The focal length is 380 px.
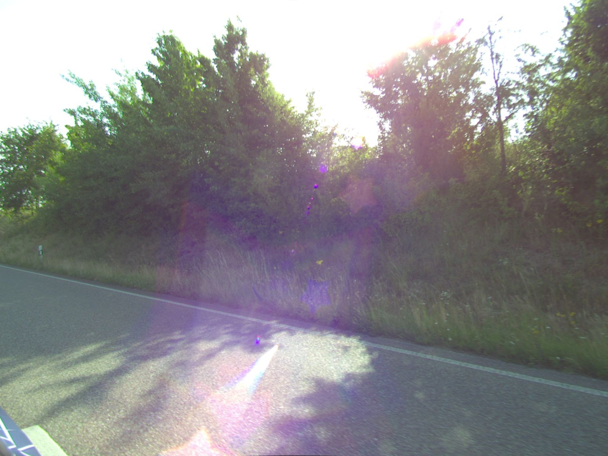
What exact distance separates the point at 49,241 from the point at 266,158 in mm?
21895

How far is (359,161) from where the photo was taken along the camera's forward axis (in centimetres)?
1317

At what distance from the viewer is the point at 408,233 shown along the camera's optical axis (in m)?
10.1

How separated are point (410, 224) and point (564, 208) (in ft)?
11.0

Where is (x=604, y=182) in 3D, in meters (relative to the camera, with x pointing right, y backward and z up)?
(5.65, -7.26, 0.84)

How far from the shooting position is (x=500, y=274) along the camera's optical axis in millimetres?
7695

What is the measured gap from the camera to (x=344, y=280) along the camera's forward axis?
31.1 feet

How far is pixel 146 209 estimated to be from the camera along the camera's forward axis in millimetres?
18408

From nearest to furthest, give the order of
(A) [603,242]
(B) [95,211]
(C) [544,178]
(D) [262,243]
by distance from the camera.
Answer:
(A) [603,242] < (C) [544,178] < (D) [262,243] < (B) [95,211]

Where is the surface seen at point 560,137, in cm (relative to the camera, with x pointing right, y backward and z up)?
(552, -829, 189)

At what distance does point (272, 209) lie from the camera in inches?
496

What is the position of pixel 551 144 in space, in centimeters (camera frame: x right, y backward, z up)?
(551, -855, 180)

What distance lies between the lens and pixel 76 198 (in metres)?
23.5

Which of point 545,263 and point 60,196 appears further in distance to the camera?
point 60,196

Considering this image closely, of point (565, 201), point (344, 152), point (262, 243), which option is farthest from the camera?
point (344, 152)

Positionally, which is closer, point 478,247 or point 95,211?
point 478,247

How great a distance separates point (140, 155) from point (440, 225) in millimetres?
11583

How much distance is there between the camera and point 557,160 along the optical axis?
340 inches

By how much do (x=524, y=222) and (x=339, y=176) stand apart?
6972 mm

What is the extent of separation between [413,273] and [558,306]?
9.21ft

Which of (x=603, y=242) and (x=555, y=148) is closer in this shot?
(x=603, y=242)

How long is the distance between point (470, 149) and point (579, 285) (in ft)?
16.2

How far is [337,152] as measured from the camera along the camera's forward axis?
1501cm
